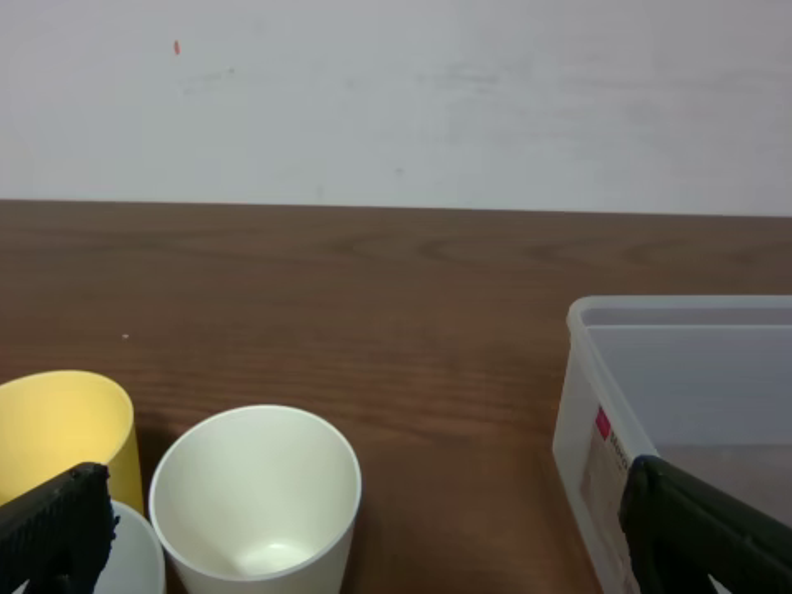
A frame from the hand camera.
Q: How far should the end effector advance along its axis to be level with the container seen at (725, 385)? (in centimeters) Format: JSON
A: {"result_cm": 17.5}
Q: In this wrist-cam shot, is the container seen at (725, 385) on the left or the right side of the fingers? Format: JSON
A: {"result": "right"}
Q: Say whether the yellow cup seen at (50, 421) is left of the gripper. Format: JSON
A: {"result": true}
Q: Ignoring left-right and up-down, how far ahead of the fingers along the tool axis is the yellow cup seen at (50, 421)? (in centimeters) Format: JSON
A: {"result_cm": 12.6}
